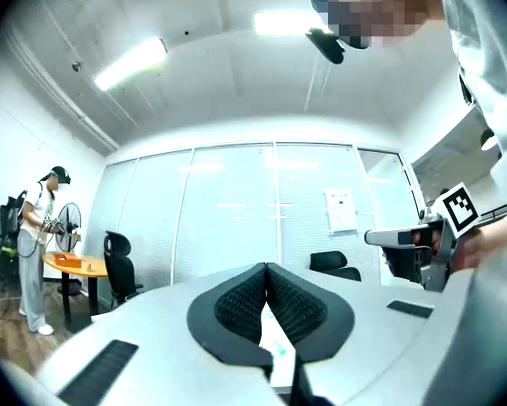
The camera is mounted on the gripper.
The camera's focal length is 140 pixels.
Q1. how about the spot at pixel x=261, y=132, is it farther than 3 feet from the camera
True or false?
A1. true

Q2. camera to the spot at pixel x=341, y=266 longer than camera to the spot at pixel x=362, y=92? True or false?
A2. false

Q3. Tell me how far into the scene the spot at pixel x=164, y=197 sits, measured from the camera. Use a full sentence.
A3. The spot at pixel x=164, y=197 has a depth from the camera of 5.5 feet.

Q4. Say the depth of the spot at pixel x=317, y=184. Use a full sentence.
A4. In camera coordinates, the spot at pixel x=317, y=184 has a depth of 4.9 feet.

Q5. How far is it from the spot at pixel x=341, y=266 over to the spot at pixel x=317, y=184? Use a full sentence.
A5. The distance from the spot at pixel x=341, y=266 to the spot at pixel x=317, y=184 is 3.0 feet.

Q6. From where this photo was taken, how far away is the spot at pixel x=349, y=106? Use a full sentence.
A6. Measured from the camera, the spot at pixel x=349, y=106 is 5.9 feet away.

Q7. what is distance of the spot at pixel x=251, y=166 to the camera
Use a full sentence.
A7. In this image, the depth of the spot at pixel x=251, y=166 is roughly 5.5 feet.

